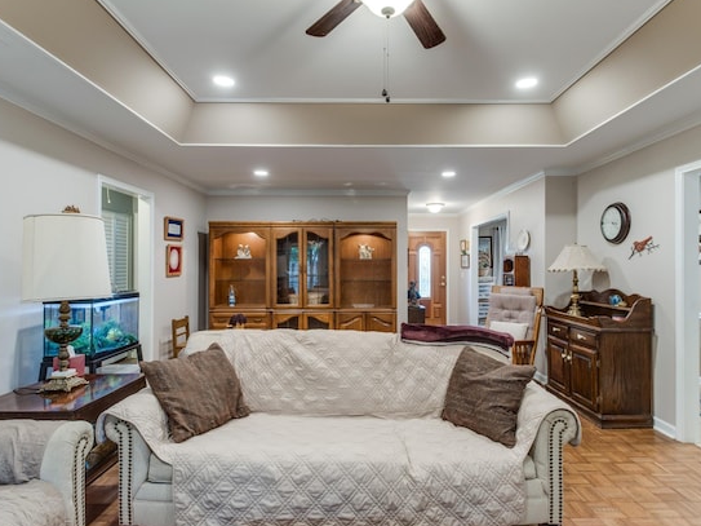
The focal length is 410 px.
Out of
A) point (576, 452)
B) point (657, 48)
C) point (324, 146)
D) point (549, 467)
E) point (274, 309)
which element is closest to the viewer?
point (549, 467)

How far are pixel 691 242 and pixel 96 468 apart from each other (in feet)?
14.4

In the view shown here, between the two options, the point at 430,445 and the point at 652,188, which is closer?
the point at 430,445

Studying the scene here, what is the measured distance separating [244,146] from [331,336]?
1.90 metres

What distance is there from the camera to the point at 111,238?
397 centimetres

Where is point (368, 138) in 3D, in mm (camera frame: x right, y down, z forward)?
(159, -1052, 3478)

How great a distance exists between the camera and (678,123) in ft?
9.40

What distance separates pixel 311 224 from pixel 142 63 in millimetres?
2742

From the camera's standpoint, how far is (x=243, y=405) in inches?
96.0

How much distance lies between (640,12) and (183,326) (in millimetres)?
4575

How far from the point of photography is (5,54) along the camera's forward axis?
205 cm

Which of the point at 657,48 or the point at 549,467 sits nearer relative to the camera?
the point at 549,467

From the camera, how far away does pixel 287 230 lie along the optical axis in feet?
17.0

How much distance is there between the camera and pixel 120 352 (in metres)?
3.21

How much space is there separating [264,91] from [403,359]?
7.43 feet

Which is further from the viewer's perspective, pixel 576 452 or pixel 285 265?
pixel 285 265

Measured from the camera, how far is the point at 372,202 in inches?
219

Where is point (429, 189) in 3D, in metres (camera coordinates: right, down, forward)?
(1.07, -1.00, 5.50)

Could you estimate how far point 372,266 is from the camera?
5426 mm

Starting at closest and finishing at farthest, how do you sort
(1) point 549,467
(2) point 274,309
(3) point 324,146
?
1. (1) point 549,467
2. (3) point 324,146
3. (2) point 274,309

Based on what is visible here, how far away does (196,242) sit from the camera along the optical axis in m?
5.25

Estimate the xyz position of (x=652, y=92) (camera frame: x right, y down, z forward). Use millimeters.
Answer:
(1860, -1049, 2417)

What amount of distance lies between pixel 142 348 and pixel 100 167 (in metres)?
1.69
